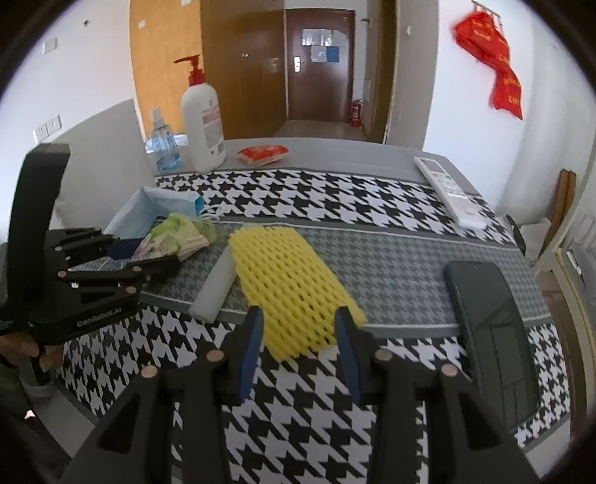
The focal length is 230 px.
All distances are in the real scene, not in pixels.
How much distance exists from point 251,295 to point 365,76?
143.44 inches

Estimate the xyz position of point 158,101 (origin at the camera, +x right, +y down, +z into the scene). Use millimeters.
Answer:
(-937, -1019, 1059)

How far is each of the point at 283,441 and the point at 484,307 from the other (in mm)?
183

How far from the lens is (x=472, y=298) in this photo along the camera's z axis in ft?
0.487

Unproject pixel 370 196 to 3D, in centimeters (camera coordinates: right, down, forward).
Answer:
(9.1, -7.1, 27.2)

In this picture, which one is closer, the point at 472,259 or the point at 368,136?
the point at 472,259

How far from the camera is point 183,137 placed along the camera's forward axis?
119.2 cm

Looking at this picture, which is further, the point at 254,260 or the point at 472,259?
the point at 472,259

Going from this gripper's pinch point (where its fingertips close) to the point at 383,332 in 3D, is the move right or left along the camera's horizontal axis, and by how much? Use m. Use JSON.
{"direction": "right", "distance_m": 0.060}

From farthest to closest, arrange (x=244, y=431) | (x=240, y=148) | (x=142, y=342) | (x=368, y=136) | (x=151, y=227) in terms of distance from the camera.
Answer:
1. (x=368, y=136)
2. (x=240, y=148)
3. (x=151, y=227)
4. (x=142, y=342)
5. (x=244, y=431)

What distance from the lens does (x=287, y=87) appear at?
2.909 m

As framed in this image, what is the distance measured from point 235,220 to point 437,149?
126.8cm

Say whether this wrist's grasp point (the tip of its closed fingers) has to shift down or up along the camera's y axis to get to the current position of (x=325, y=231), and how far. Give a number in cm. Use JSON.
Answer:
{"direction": "up", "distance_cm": 5.8}

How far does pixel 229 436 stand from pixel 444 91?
1.399 m

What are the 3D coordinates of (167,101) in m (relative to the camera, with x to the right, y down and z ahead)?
(-0.858, -0.999, 1.068)

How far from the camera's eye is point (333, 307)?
0.149 meters

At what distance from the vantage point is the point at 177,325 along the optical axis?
15.5 cm

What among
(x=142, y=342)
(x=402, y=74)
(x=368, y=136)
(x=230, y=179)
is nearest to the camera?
(x=142, y=342)

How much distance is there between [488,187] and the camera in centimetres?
106.9

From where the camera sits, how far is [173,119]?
117.1 centimetres

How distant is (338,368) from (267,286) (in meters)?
0.074

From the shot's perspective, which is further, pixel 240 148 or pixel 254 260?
pixel 240 148

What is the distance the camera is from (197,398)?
53 millimetres

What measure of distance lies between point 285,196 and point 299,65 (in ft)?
11.990

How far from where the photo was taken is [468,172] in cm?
104.7

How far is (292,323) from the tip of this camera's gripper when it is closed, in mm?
15

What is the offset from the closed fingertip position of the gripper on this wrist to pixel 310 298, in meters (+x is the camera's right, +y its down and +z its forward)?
(0.007, -0.006, 0.023)
